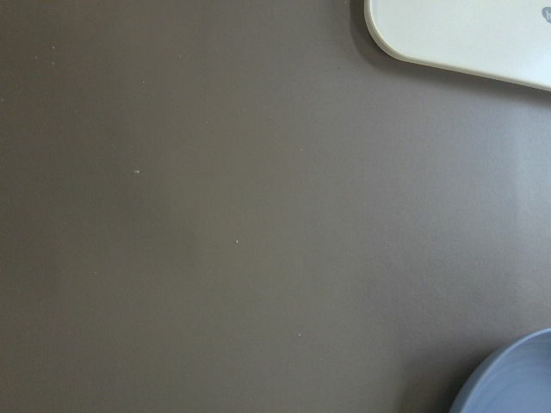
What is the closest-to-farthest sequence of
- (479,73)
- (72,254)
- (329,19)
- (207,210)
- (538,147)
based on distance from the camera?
(72,254)
(207,210)
(329,19)
(479,73)
(538,147)

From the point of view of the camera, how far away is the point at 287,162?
0.911 feet

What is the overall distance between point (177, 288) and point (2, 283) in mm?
94

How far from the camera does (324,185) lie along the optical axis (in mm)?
284

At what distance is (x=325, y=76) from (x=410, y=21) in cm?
8.2

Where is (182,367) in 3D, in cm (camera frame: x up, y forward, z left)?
(-9.6, 24.2, 5.6)

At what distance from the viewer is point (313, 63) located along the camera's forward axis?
0.953ft

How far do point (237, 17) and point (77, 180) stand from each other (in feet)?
0.497

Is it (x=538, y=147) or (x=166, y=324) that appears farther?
(x=538, y=147)

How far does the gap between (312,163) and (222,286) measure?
10.5 cm

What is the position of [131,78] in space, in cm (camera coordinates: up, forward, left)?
(8.2, 25.1, 9.1)

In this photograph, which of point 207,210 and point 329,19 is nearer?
point 207,210

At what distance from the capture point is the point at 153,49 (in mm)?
257

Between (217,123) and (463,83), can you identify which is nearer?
(217,123)

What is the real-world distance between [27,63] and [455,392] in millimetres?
364

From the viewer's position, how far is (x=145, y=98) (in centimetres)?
25.2

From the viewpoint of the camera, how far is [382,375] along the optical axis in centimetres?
28.3

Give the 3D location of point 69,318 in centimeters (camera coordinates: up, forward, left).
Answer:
(-6.2, 22.6, 11.7)

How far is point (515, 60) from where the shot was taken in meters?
0.335

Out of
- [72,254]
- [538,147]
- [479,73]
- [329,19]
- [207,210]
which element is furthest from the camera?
[538,147]

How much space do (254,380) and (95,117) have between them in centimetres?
19.1

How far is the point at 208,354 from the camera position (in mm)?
248

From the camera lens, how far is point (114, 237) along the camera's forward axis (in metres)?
0.238
